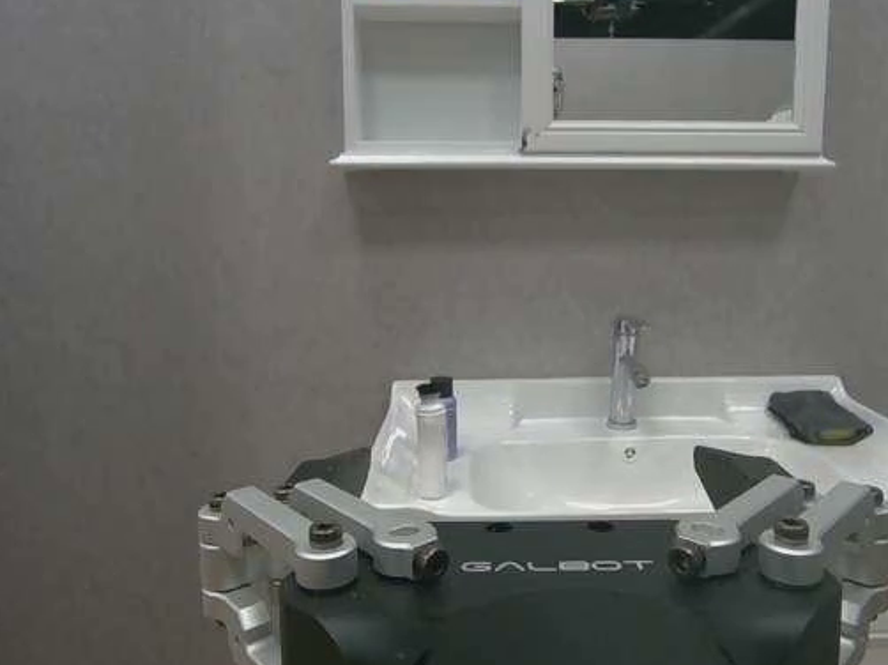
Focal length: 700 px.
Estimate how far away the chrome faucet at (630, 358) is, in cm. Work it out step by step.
Actual size ≈ 18.8 cm
Edge pixels: (627, 428), (633, 318)
Size in the image = √((633 - 627)² + (428 - 318)²) = 110 px
Distance = focal length · actual size / size in the image = 700 · 18.8 / 110 = 119.6 cm
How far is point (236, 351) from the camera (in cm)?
119.8
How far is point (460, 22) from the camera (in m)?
1.119
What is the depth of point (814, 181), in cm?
116.7
